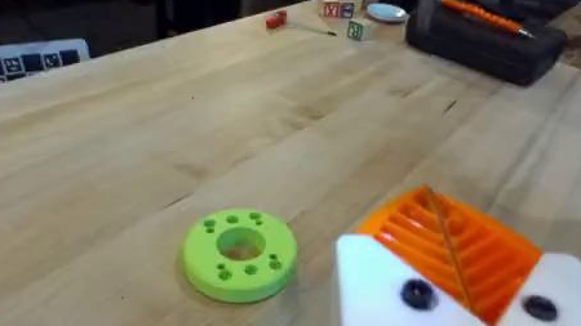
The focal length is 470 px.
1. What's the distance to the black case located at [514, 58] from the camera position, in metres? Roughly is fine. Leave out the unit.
0.73
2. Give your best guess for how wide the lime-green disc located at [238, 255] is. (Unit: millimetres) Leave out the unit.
88
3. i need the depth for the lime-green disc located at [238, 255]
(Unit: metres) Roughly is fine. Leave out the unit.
0.38
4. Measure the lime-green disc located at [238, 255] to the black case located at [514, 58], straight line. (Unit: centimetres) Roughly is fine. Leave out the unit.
57
